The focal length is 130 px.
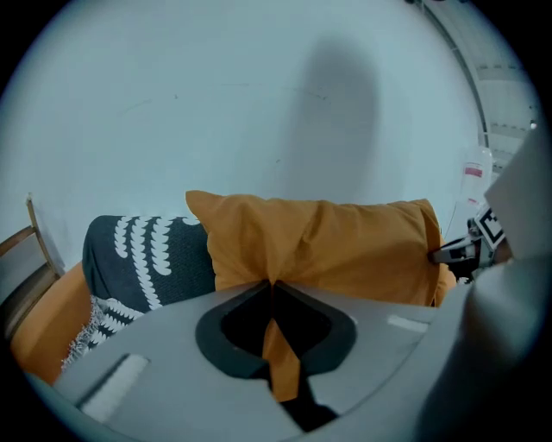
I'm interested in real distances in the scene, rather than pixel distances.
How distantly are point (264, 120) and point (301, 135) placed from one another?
8.5 centimetres

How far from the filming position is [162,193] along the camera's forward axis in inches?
9.91

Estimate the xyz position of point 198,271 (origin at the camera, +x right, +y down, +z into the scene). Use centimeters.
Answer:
(-15.5, 10.8, 24.0)

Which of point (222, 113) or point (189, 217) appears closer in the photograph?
point (222, 113)

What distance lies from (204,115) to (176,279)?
0.36 meters

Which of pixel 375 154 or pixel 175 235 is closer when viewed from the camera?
pixel 175 235

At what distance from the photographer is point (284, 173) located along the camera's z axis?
27.6 centimetres

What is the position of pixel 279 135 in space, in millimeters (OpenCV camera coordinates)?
(12, -178, 246)

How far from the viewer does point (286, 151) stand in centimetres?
26.0

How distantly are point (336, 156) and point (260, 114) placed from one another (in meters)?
0.20

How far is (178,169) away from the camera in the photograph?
0.24 metres

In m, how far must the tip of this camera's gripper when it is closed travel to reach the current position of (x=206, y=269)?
0.20

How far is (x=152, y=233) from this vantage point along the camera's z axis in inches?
9.14

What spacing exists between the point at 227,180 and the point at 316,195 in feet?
0.69

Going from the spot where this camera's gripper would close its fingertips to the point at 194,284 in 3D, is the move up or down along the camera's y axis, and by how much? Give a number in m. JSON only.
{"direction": "down", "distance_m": 0.086}

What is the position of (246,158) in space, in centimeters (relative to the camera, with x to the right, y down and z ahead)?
(-5.7, -12.9, 25.5)

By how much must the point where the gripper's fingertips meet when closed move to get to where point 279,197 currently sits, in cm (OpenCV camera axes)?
(0.7, -10.4, 18.3)

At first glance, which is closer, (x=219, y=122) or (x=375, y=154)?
(x=219, y=122)

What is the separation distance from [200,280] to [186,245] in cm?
7.8

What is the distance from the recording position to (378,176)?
1.002 ft

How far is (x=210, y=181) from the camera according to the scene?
0.26 metres

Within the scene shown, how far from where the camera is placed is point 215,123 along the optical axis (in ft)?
0.72

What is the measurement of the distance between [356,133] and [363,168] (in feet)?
0.31

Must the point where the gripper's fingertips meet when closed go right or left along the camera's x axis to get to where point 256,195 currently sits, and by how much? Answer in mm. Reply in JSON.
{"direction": "left", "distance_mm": 45}

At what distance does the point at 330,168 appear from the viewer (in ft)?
0.93
